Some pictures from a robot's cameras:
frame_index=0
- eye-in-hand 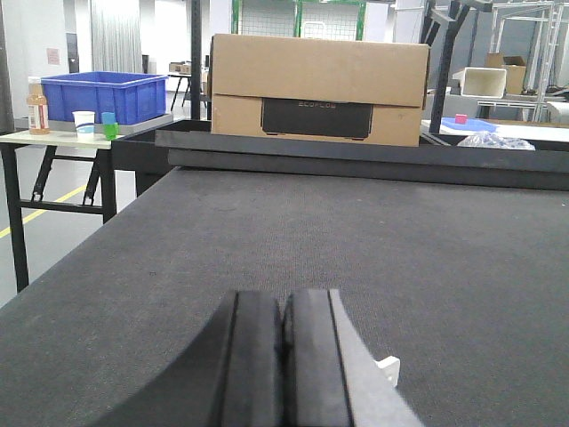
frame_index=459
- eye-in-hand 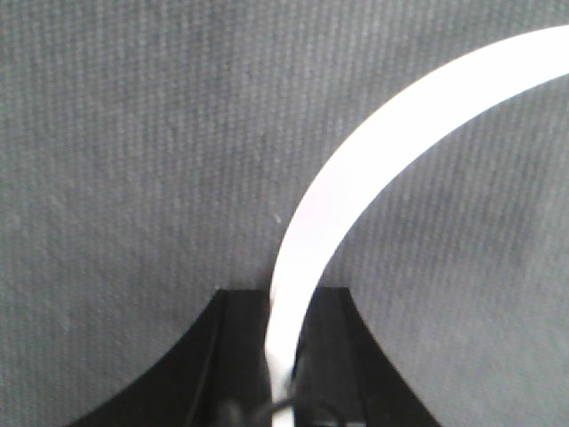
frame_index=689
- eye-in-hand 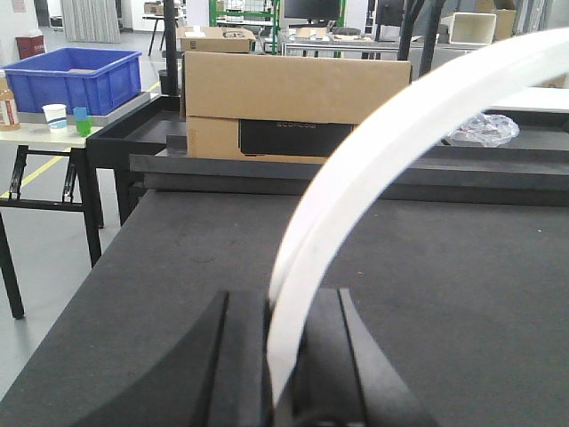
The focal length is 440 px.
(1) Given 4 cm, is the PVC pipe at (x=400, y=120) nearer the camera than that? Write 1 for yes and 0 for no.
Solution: 0
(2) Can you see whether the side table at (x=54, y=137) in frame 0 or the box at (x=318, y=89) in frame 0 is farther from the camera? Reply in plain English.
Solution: Between the box at (x=318, y=89) in frame 0 and the side table at (x=54, y=137) in frame 0, the one that lies farther from the camera is the side table.
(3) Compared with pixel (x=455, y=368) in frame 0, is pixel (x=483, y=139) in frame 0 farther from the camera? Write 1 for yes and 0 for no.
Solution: 1
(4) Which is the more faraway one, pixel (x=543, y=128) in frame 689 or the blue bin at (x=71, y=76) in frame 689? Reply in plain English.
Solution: Depth comparison of pixel (x=543, y=128) in frame 689 and the blue bin at (x=71, y=76) in frame 689: the farther is pixel (x=543, y=128) in frame 689.
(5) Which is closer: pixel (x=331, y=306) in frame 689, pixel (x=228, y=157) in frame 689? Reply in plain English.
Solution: Between pixel (x=331, y=306) in frame 689 and pixel (x=228, y=157) in frame 689, the one that comes first in depth is pixel (x=331, y=306) in frame 689.
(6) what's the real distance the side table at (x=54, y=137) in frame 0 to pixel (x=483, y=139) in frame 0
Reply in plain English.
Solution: The side table at (x=54, y=137) in frame 0 and pixel (x=483, y=139) in frame 0 sit about 156.4 cm from each other.
